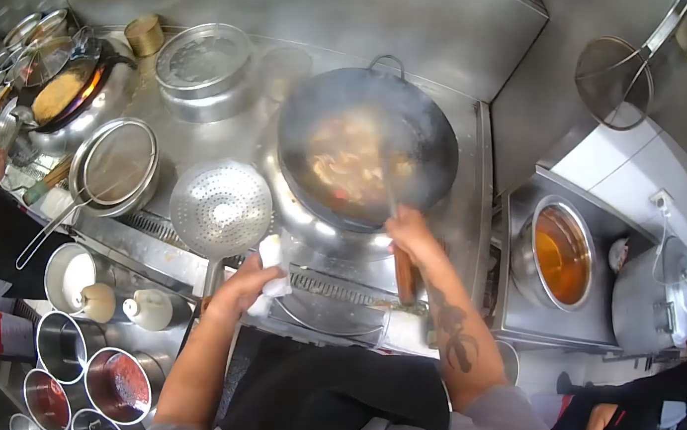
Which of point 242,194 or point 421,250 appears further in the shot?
point 242,194

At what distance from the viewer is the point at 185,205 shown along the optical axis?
708 millimetres

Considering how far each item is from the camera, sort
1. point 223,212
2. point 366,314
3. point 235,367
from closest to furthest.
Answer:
point 366,314, point 223,212, point 235,367

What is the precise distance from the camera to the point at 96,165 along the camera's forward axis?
0.636m

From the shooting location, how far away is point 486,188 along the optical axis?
2.879ft

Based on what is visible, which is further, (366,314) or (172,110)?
(172,110)

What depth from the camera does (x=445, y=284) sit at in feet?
1.429

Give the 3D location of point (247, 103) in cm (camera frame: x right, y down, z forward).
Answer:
(-29.5, -35.4, 89.4)

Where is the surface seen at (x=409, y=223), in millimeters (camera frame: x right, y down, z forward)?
(108, 13, 491)

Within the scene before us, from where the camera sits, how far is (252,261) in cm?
53.3

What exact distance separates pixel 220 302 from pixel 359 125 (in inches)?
21.24

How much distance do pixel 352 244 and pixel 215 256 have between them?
0.354m

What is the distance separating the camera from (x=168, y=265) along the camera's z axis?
2.188 feet

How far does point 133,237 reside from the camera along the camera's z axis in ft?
2.162

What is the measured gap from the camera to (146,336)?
582 millimetres

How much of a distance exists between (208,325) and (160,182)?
55.1 centimetres

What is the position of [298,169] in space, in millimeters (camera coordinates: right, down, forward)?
(-97, -97, 649)

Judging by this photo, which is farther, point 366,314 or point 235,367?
point 235,367

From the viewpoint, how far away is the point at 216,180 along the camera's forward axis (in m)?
0.750

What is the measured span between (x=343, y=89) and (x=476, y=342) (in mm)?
614

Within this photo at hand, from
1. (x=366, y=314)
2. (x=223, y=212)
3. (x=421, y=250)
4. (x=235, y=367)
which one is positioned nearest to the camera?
(x=421, y=250)

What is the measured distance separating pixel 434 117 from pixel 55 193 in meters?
1.100

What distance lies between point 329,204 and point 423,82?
0.678 metres
